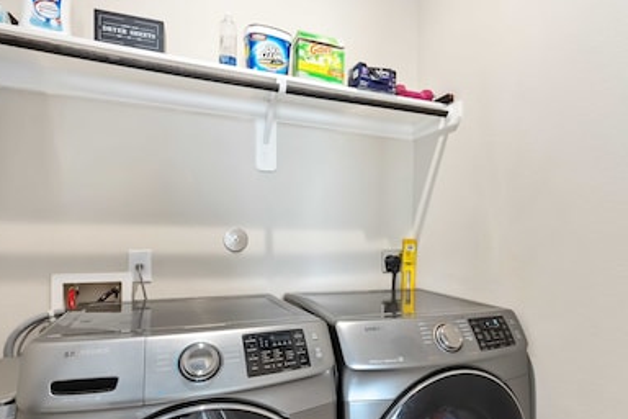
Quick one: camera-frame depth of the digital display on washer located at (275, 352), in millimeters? 1082 mm.
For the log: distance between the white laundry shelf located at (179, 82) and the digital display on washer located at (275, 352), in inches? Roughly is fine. Straight line: 34 in.
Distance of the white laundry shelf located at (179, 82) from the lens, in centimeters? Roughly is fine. Maybe 145 cm.
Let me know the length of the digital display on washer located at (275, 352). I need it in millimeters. 135 mm end to end.
